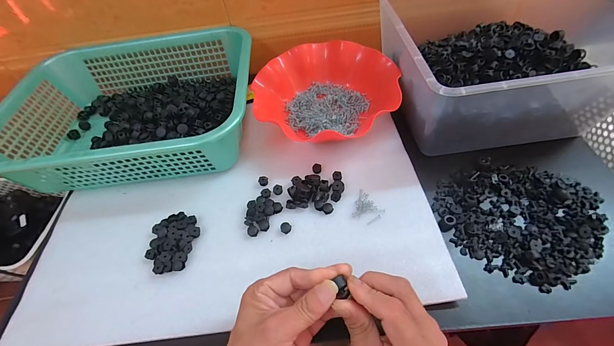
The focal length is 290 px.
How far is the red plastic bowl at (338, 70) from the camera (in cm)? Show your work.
Opposite edges: (251, 108), (401, 93)
Real span ≈ 25.0 cm
Span in pixels = sqrt((401 - 251)^2 + (108 - 93)^2) = 151 px
Distance = focal length * real span / span in pixels = 290 * 25.0 / 151 = 48.0 cm
